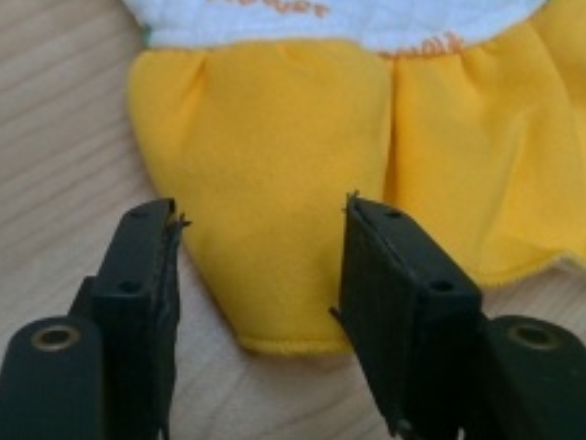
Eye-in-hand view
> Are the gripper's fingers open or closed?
Open
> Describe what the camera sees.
A yellow fabric item with a white section that has orange lettering lies on a light wood-grain surface. Two dark gripper fingers reach in from the bottom of the view, one on either side of part of the fabric.
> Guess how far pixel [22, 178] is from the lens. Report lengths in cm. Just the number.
13.1
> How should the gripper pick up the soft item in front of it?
Close gently on a fold of the fabric and lift slowly so it doesn't slip or snag.
